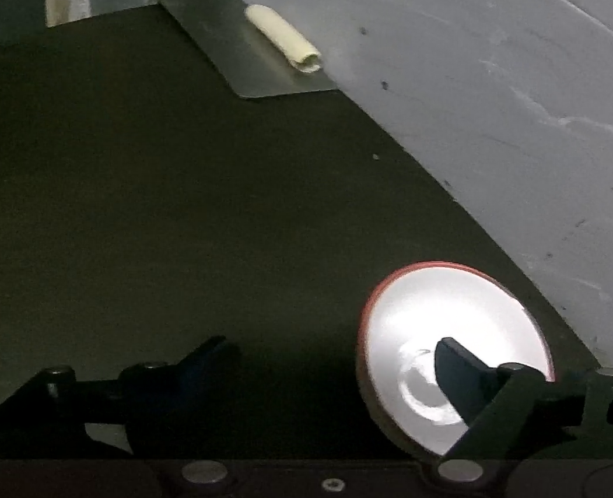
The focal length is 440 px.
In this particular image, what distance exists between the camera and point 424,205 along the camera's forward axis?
253 millimetres

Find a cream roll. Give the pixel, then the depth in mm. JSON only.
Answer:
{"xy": [284, 40], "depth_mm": 304}

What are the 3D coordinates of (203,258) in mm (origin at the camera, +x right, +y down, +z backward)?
(-48, 4, -199)

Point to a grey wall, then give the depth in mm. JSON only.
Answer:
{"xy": [590, 72], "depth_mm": 164}

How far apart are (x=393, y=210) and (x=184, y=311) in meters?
0.130

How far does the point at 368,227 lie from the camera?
232 mm

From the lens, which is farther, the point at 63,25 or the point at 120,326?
the point at 63,25

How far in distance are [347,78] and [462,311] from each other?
0.651 feet

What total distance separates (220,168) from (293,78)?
109 mm

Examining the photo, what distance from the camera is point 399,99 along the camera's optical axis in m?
0.271

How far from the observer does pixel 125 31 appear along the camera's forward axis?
0.984 feet

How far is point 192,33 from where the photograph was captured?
11.96 inches

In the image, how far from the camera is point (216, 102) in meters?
0.267

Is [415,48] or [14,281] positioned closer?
[14,281]

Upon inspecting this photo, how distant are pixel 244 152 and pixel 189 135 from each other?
0.035 metres

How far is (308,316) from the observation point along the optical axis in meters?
0.194

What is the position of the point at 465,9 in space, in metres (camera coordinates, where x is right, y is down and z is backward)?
(0.086, -0.133, -0.204)

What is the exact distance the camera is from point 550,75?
0.598 ft

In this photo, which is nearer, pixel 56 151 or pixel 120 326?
pixel 120 326

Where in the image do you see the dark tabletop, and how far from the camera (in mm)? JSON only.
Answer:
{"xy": [124, 218], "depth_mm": 202}

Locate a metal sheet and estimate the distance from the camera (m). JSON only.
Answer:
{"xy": [235, 43], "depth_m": 0.308}
